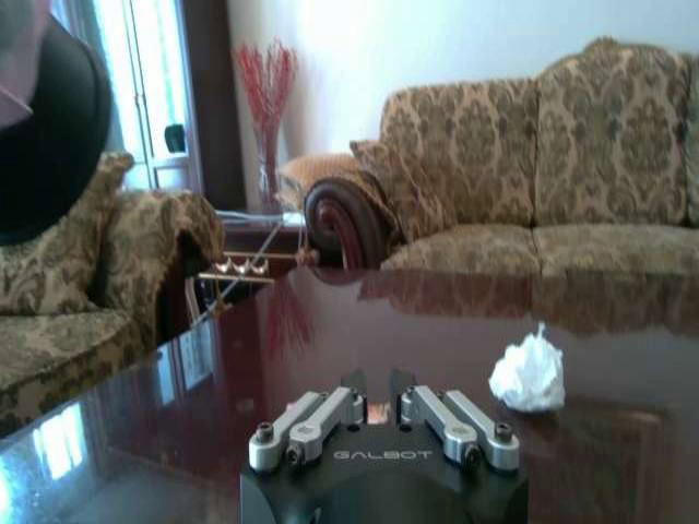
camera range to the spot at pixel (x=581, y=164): 1.48 m
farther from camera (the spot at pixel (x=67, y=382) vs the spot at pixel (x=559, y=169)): the spot at pixel (x=559, y=169)
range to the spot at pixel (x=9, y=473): 0.33 m
